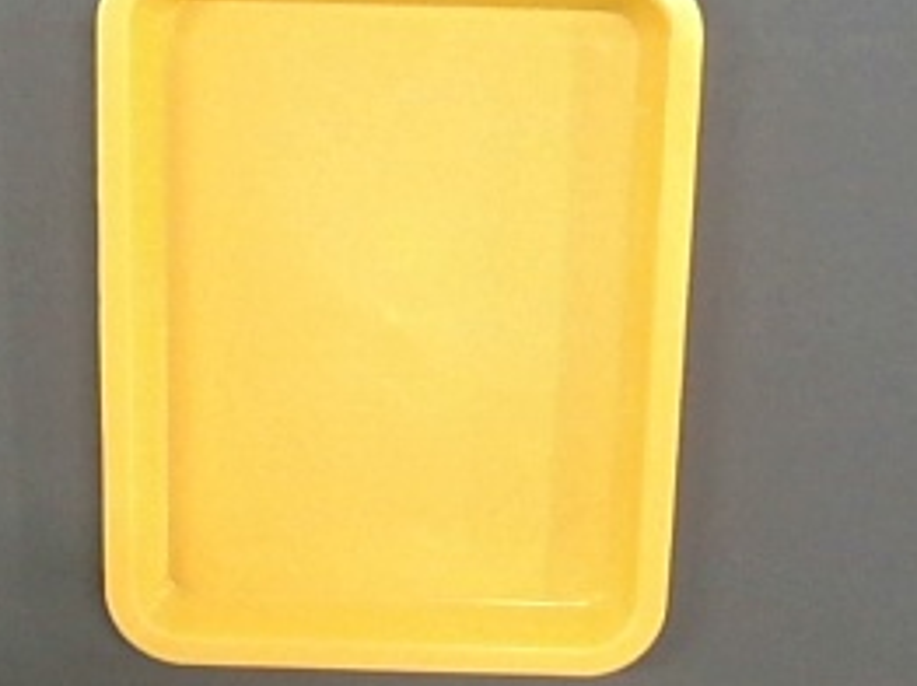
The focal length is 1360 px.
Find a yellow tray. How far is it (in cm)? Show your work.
Location: (397, 173)
Endpoints: (101, 300), (682, 317)
Size in pixels = sqrt((682 - 101)**2 + (317 - 300)**2) = 581 px
Actual size ~ 26.2 cm
Depth = focal length * actual size / size in pixels = 1360 * 26.2 / 581 = 61.3 cm
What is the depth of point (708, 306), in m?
0.636
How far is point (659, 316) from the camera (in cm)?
61.2
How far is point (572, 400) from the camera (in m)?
0.645
